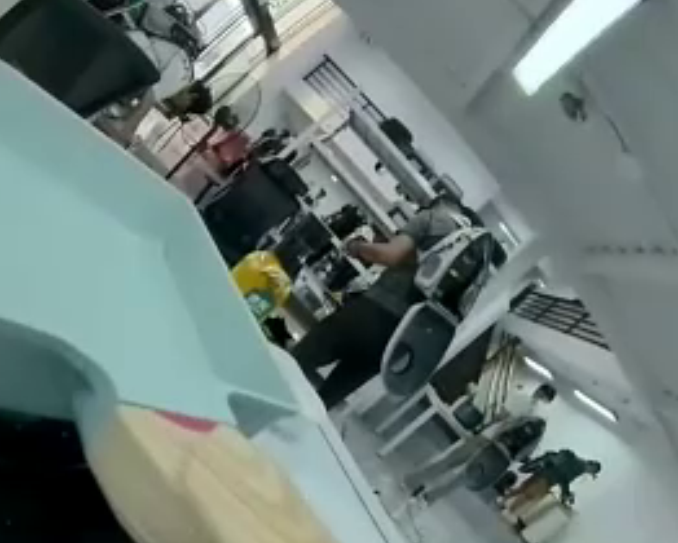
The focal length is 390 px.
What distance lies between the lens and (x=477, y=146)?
354.1 cm

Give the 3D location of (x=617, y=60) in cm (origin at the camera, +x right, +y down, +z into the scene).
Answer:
(147.4, -127.4, 186.9)

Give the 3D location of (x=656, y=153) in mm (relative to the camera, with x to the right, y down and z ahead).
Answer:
(1876, -841, 2020)

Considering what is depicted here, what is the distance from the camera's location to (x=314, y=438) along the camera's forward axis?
0.50 metres

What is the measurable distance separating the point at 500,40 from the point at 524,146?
3.447ft

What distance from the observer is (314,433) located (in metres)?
0.51

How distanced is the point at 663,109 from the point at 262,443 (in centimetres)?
255.6

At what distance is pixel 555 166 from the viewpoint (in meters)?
3.14

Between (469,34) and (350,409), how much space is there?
10.804ft

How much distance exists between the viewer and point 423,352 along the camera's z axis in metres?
1.56

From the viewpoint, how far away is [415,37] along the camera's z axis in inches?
137.71

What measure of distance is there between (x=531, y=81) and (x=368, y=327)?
5.795ft

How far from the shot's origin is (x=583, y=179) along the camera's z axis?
2.88 metres

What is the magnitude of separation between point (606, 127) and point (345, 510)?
253.3cm

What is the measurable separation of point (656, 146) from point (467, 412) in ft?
8.28

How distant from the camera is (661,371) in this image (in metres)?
3.27

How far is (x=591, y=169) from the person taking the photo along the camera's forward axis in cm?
271.2

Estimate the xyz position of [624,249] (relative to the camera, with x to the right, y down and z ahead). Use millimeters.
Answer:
(2399, -315, 2913)
